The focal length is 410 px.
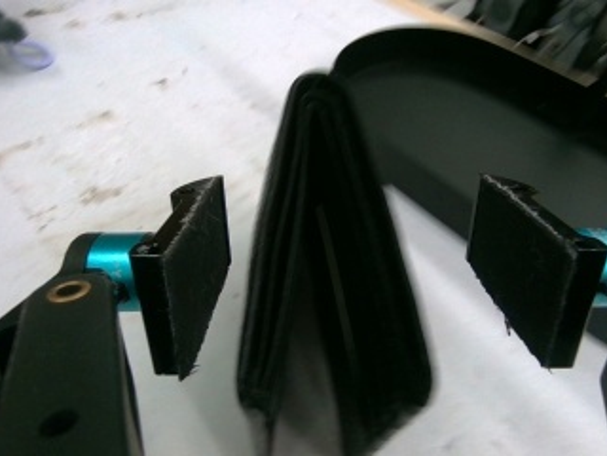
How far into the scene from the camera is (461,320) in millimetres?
191

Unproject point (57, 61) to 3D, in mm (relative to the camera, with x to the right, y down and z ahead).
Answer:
(-187, -127, 317)

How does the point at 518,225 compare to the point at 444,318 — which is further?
the point at 444,318

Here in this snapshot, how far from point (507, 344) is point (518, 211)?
0.381 feet

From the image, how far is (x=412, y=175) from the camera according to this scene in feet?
0.731

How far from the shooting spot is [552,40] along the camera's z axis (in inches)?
51.62

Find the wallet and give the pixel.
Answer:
(332,265)

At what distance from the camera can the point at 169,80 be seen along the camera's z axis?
0.305 m

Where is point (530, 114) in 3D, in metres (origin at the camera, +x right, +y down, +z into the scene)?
(0.164, -0.081, 0.291)

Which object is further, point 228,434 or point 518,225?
point 228,434

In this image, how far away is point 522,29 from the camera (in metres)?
1.282

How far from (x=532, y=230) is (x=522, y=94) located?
0.846ft

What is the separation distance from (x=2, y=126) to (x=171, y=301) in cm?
26.1

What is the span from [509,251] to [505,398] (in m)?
0.103

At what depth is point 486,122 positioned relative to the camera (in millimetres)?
285

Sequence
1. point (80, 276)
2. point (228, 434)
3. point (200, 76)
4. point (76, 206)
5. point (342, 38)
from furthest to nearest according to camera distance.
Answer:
point (342, 38), point (200, 76), point (76, 206), point (228, 434), point (80, 276)

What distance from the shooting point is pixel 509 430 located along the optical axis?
0.161 meters

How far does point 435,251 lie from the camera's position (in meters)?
0.215
